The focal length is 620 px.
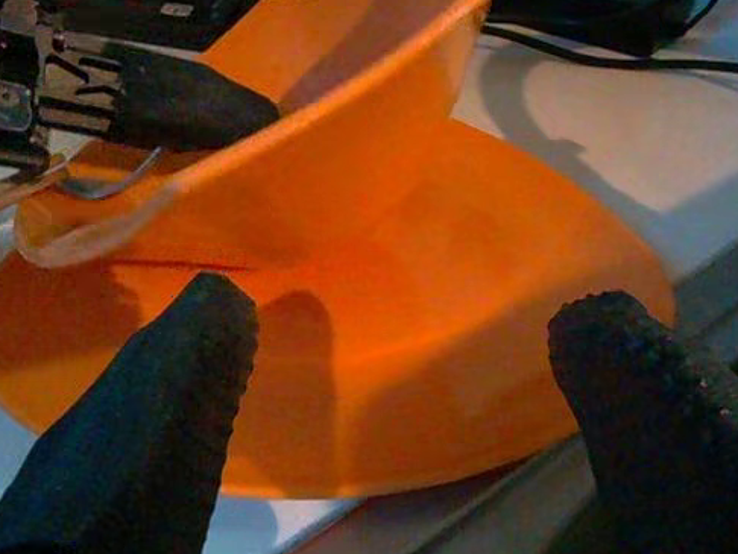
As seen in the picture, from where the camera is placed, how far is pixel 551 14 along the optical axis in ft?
1.388

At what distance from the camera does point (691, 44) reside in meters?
0.399

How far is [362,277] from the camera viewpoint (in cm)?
21.7

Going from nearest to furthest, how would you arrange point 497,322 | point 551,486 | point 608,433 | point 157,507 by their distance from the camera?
1. point 157,507
2. point 608,433
3. point 551,486
4. point 497,322

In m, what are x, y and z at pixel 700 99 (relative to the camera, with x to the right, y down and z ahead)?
(0.193, -0.104, 0.352)

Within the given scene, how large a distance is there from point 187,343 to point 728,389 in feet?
0.213

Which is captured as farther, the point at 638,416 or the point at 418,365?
the point at 418,365

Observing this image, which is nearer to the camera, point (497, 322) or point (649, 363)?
point (649, 363)

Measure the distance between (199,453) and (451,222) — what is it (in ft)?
0.572

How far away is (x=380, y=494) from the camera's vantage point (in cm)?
15.3

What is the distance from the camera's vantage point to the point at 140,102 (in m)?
0.189

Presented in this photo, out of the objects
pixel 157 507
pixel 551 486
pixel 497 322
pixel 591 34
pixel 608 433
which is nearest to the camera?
pixel 157 507

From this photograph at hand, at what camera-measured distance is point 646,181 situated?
286 millimetres

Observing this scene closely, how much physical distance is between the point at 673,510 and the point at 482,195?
0.609 ft

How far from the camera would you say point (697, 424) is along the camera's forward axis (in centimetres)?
6.8

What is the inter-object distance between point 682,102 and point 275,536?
33.0 centimetres

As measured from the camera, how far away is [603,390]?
88mm

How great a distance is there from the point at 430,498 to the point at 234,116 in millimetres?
137

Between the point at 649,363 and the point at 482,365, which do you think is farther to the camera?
the point at 482,365

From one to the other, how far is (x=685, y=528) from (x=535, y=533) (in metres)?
0.097

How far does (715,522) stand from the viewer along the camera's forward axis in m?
0.064

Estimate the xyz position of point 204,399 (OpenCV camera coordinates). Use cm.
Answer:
(-2.1, 1.5, 7.6)

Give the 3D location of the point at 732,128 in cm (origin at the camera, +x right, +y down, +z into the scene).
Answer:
(19.7, -8.1, 32.8)
